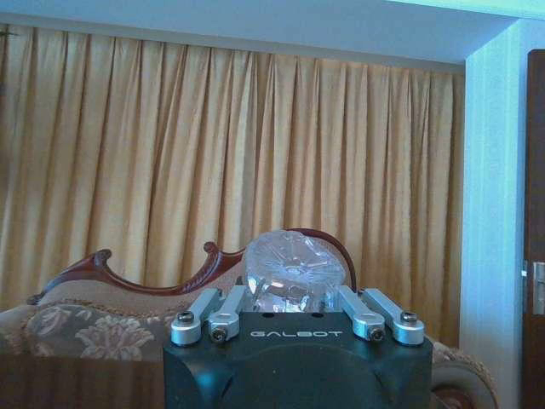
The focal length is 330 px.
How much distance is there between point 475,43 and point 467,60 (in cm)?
15.3

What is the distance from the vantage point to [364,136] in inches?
97.39

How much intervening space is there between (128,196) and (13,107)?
0.982 meters

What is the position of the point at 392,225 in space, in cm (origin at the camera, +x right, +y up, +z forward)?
(93.3, -14.2, 249.5)

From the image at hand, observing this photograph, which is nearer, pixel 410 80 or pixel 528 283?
pixel 528 283

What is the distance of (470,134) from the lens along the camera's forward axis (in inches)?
80.84

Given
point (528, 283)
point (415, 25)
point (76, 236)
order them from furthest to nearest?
1. point (76, 236)
2. point (415, 25)
3. point (528, 283)

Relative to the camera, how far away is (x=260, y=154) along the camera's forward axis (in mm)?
2422

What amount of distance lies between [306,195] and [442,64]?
141.2 centimetres

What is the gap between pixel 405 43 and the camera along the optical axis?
2.071 metres

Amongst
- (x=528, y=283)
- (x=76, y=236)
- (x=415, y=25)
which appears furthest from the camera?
(x=76, y=236)

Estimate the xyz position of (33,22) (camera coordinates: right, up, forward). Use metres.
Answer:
(-1.596, 1.251, 2.251)

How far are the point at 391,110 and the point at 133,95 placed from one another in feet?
6.276

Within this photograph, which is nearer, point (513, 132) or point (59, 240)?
point (513, 132)

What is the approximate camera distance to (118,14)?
1.993 metres

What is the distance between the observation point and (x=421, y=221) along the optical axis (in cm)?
251.3

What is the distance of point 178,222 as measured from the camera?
2310 mm

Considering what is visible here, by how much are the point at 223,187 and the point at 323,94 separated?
40.36 inches

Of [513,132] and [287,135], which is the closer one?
[513,132]

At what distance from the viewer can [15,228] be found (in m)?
2.218

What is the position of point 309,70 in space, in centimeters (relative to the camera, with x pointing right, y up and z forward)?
(30.9, 102.7, 250.6)

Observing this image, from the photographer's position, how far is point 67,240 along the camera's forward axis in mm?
2286

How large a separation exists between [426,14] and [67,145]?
2.368 meters
